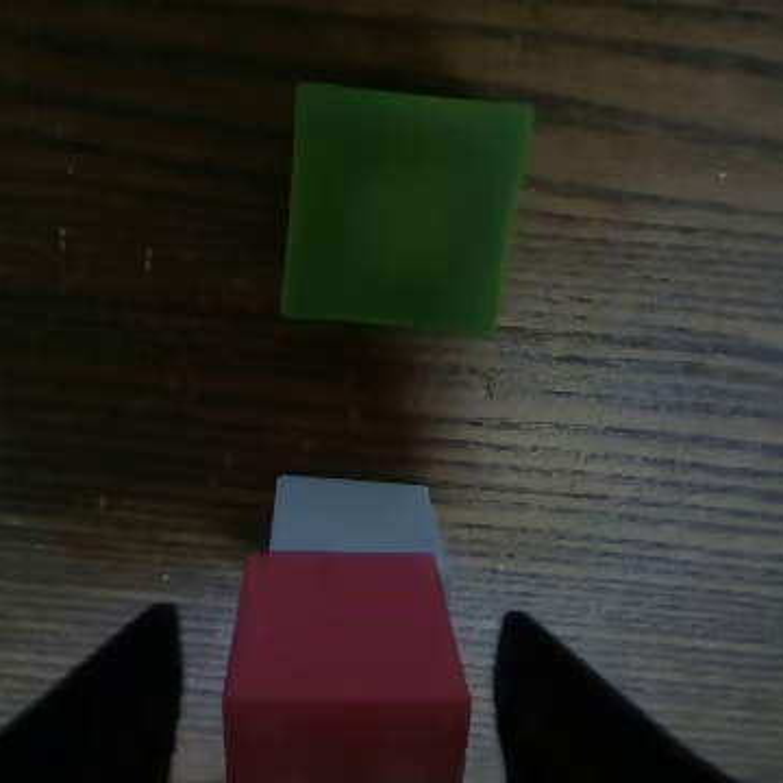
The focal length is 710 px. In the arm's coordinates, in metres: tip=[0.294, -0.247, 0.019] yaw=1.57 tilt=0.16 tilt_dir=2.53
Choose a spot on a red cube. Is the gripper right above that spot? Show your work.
Red cube: at (346, 694)
Where the gripper would land: (324, 541)
Gap right in the image ≈ 0.001 m
Gap up in the image ≈ 0.014 m (as if seen from straight overhead; perspective puts the point's pixel below the landing spot)
Image right, in the arm's axes = (cos(yaw), sin(yaw)) = (cos(1.57), sin(1.57)) = (0.001, 1.000)
Image up, in the arm's axes = (-sin(yaw), cos(yaw)) = (-1.000, 0.001)
Move = gap right * image right + gap up * image up = 0.001 * (0.001, 1.000) + 0.014 * (-1.000, 0.001) = (-0.014, 0.001) m
Goal = tip + move = (0.294, -0.247) + (-0.014, 0.001) = (0.280, -0.246) m
Distance to move = sqrt((-0.014)^2 + 0.001^2) = 0.014 m
Lined up (within 0.02 m)? 0.014 < 0.02, so yes
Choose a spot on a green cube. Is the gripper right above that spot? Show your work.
Green cube: at (409, 159)
Where the gripper would land: (324, 541)
Gap right in the image ≈ 0.009 m
Gap up in the image ≈ 0.065 m
Image right, in the arm's axes = (cos(yaw), sin(yaw)) = (cos(1.57), sin(1.57)) = (0.001, 1.000)
Image up, in the arm's axes = (-sin(yaw), cos(yaw)) = (-1.000, 0.001)
Move = gap right * image right + gap up * image up = 0.009 * (0.001, 1.000) + 0.065 * (-1.000, 0.001) = (-0.065, 0.009) m
Goal = tip + move = (0.294, -0.247) + (-0.065, 0.009) = (0.229, -0.238) m
Distance to move = sqrt((-0.065)^2 + 0.009^2) = 0.066 m
Lined up (within 0.02 m)? 0.066 >= 0.02, so no
